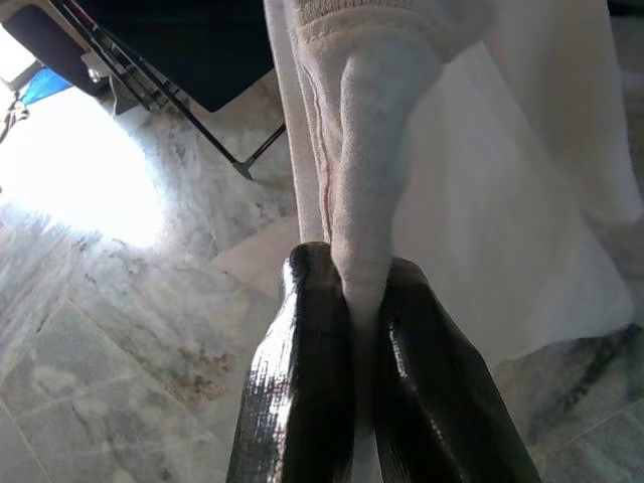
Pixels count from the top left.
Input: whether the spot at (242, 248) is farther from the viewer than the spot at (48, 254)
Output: no
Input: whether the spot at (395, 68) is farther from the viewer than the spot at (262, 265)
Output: no
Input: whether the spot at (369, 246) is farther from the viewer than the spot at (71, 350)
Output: no
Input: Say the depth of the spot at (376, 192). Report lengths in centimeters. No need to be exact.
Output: 7 cm or so.
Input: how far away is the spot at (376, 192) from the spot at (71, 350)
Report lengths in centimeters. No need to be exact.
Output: That's roughly 133 cm.
